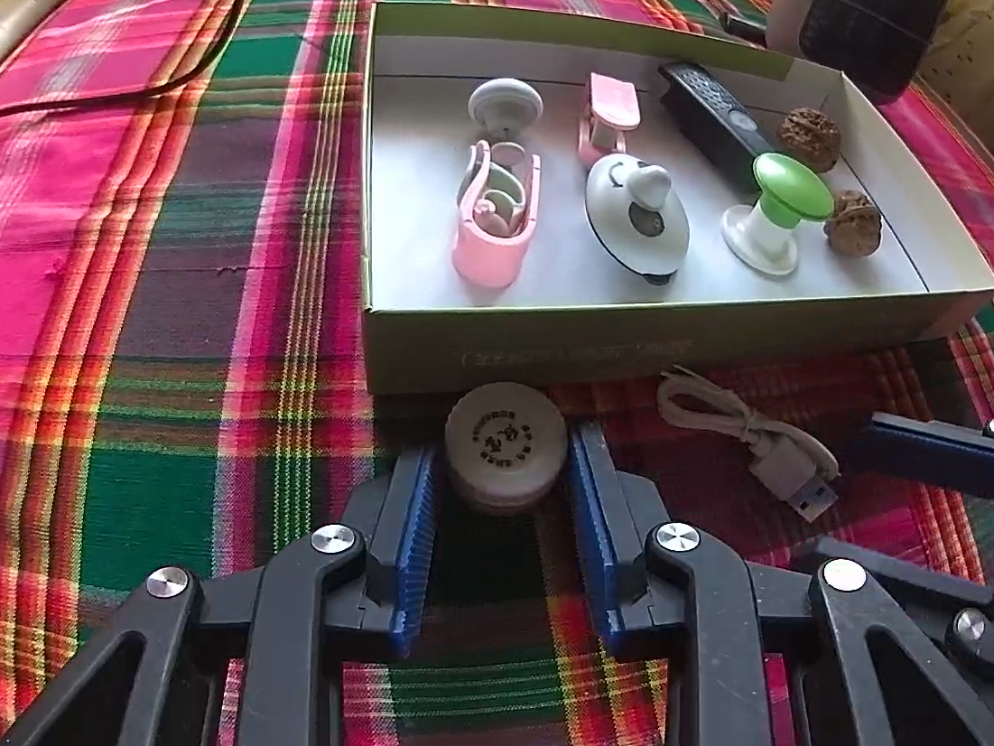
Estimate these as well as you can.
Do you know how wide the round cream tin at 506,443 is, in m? About 0.025 metres across.
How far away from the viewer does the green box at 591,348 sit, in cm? Around 12.7 centimetres.
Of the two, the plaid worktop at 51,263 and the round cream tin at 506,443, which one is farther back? The plaid worktop sits farther back.
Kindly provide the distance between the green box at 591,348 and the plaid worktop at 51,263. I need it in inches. About 6.6 inches apart.
